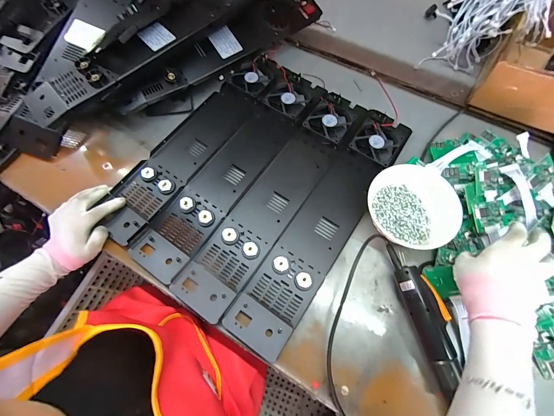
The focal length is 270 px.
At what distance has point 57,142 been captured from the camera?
548 millimetres

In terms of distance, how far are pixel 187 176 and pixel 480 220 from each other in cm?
49.7

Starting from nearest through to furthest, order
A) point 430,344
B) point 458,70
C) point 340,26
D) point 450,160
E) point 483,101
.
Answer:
1. point 430,344
2. point 450,160
3. point 483,101
4. point 458,70
5. point 340,26

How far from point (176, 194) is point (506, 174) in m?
0.569

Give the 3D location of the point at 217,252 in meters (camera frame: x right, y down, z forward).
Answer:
(-0.099, 0.074, 0.448)

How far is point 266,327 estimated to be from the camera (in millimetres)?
398

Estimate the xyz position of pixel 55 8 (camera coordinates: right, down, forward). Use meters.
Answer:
(-0.475, -0.428, 0.575)

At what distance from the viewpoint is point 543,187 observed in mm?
448

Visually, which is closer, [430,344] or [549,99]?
[430,344]

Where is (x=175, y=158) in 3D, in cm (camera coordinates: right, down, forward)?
(-19.7, -9.7, 52.0)

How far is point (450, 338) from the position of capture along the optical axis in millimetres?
379

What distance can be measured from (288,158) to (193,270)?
0.873 ft

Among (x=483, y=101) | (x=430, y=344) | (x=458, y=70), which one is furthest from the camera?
(x=458, y=70)

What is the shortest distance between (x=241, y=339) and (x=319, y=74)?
0.565m

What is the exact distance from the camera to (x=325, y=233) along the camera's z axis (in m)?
0.463

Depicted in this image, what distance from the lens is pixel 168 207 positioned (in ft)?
1.562

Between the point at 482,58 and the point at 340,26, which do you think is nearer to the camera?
the point at 482,58

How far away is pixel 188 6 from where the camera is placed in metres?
0.547

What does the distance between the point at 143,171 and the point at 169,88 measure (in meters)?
0.186

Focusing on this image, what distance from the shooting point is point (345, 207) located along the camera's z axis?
0.484m

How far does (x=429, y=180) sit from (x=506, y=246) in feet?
0.529

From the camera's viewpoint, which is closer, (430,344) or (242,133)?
(430,344)

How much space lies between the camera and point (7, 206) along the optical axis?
928 millimetres
